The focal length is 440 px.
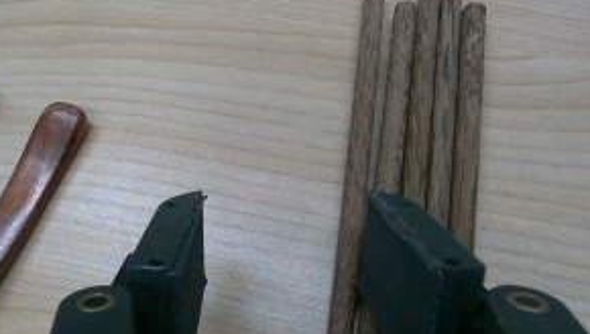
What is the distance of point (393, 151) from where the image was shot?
12.8 cm

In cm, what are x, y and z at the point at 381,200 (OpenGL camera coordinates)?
(1.7, -0.7, -9.1)

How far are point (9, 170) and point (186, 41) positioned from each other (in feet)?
0.24

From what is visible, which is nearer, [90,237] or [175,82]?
[90,237]

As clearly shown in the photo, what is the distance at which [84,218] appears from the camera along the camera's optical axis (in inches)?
4.98

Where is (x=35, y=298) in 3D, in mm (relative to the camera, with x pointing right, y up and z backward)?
(-73, -37, -115)

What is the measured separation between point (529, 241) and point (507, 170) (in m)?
0.02

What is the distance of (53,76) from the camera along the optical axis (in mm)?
153

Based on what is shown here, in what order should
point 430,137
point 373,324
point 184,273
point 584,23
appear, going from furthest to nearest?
point 584,23, point 430,137, point 373,324, point 184,273

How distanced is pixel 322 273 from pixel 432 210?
0.03 m

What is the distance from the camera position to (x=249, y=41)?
15.8cm

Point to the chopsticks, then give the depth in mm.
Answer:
[418,106], 136 mm

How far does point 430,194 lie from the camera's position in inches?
4.84

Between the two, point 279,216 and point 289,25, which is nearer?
point 279,216

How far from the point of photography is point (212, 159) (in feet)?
0.45

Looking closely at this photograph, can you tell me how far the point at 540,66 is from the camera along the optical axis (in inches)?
5.89

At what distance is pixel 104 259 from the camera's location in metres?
0.12

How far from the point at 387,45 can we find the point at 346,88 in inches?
0.82
